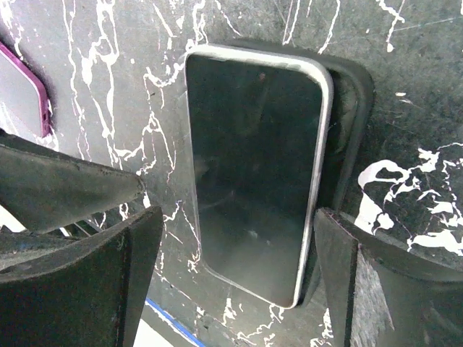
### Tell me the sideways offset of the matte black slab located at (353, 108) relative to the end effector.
Right by 4.7 cm

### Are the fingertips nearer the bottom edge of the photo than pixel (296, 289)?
No

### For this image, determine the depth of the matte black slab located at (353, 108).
Approx. 12.1 cm

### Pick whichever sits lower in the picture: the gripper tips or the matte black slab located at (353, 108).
The gripper tips

